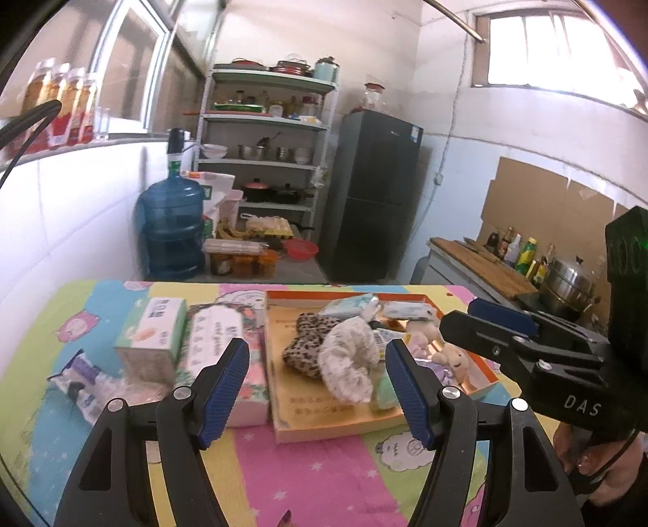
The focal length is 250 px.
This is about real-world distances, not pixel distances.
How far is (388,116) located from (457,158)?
633mm

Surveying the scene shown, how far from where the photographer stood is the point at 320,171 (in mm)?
1824

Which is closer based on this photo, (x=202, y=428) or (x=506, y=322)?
(x=202, y=428)

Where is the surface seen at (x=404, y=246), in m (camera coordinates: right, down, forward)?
(0.815, -0.294, 2.285)

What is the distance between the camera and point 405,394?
0.288 feet

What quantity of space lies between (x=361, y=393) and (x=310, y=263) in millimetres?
1019

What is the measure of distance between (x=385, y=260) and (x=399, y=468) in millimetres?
2171

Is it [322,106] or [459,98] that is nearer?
[459,98]

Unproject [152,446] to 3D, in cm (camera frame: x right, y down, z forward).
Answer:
(-15.8, 16.0, 15.5)

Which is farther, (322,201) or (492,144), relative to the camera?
(322,201)

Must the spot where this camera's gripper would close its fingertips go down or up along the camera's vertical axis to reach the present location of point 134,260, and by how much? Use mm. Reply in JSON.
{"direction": "up", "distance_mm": 99}

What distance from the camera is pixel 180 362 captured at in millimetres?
200

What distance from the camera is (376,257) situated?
221.0cm

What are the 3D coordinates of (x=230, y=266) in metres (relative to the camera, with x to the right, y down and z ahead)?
(-0.370, -0.047, 0.992)

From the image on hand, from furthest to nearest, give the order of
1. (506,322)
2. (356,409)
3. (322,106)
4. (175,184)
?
(322,106), (175,184), (356,409), (506,322)

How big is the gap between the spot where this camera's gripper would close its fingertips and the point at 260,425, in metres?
0.150

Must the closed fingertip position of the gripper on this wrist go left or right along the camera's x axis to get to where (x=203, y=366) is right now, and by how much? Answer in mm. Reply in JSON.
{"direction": "left", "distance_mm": 104}

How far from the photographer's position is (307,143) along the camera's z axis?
79.58 inches

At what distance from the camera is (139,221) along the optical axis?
759mm

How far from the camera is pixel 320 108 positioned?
186.8 centimetres

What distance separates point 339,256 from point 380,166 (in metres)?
0.816

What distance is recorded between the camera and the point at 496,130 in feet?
3.895

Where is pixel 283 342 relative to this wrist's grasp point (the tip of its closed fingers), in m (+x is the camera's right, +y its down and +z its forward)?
(-0.048, 0.052, 0.192)

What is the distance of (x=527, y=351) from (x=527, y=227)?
154.8cm

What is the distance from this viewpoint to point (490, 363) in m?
0.332

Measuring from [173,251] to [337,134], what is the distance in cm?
183.6

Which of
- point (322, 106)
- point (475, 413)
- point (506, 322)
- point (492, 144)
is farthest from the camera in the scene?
point (322, 106)
